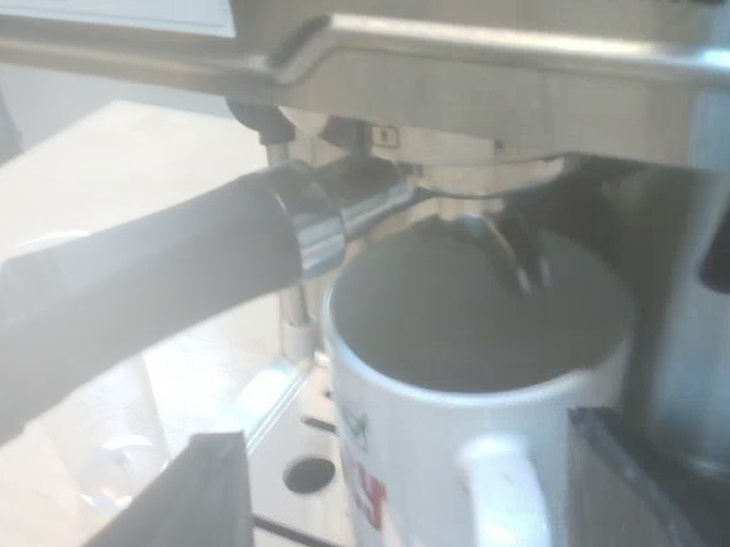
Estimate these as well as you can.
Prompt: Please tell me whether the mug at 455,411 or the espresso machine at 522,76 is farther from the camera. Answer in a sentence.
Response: Ranking the mug at 455,411 and the espresso machine at 522,76 by depth, the farther comes out as the mug.

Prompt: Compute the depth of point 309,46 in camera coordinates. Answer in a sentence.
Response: In this image, the depth of point 309,46 is roughly 12.7 cm.

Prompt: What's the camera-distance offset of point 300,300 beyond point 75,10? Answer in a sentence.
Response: How much farther point 300,300 is than point 75,10 from the camera: 14.4 cm.

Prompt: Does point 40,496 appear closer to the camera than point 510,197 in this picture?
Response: No.

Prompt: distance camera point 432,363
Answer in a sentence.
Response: From the look of it, point 432,363 is 19.1 cm from the camera.

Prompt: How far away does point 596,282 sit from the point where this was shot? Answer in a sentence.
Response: Seen from the camera, point 596,282 lies at a depth of 20.5 cm.

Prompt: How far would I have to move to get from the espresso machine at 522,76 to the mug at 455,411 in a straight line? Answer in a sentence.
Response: The actual distance between the espresso machine at 522,76 and the mug at 455,411 is close to 9.0 cm.

